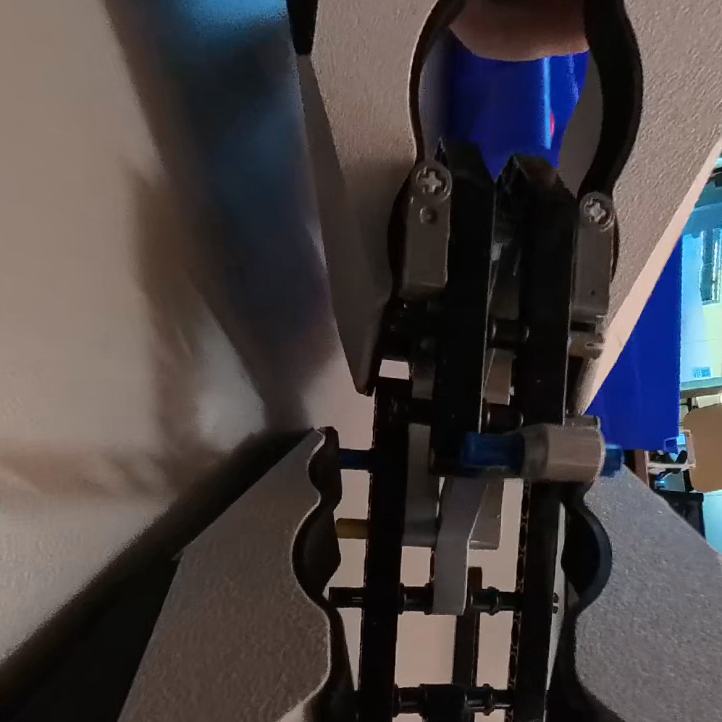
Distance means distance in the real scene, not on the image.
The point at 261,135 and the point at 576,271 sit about 9 centimetres from each other.
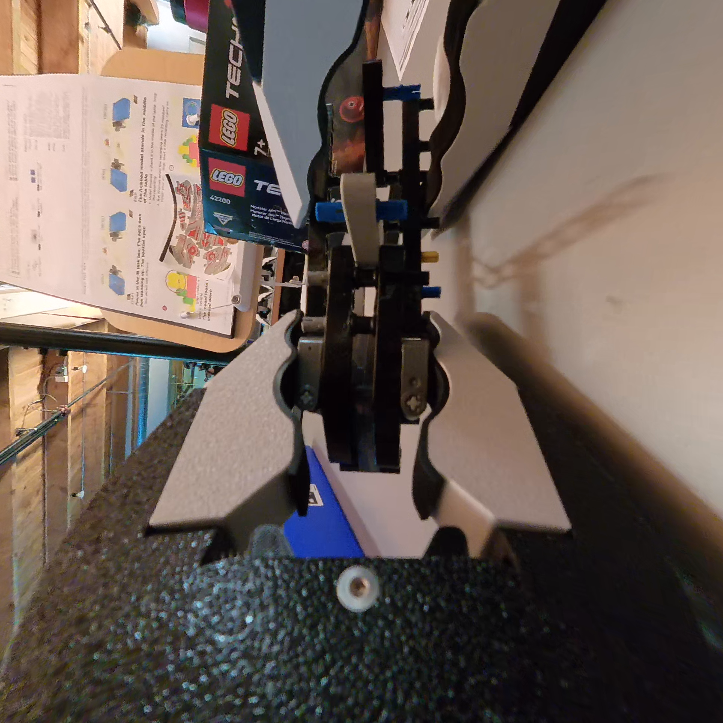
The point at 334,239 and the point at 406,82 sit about 16 centimetres from each other.
